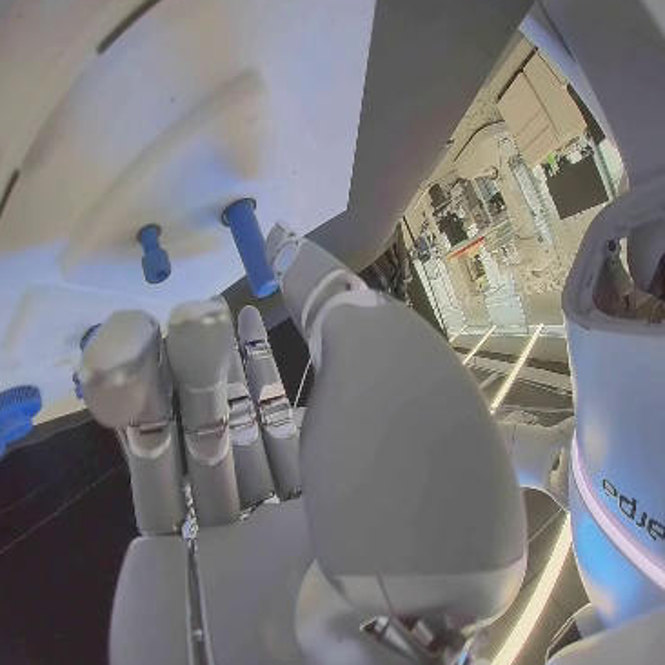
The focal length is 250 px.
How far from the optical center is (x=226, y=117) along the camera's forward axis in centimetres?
7.5

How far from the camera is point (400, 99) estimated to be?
122mm

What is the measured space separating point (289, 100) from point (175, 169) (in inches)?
2.07

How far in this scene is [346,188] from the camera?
193 mm

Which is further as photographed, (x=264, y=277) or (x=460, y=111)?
(x=460, y=111)

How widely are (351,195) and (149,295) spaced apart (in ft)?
0.584

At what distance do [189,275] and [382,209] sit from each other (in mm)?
238

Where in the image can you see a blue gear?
(9, 418)

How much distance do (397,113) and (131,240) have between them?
0.163 metres

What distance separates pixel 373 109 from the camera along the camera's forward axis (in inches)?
4.78

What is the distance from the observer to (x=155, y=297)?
143mm

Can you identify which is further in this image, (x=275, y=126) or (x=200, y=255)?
(x=200, y=255)

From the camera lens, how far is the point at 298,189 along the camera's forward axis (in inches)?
6.10

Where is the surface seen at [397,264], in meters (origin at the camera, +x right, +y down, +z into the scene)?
(0.182, -0.155, 0.672)

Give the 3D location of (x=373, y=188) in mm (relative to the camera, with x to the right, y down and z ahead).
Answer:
(41, -114, 224)

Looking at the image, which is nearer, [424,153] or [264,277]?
[264,277]

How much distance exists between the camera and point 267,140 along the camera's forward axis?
0.328 ft

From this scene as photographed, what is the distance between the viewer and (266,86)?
0.243 ft
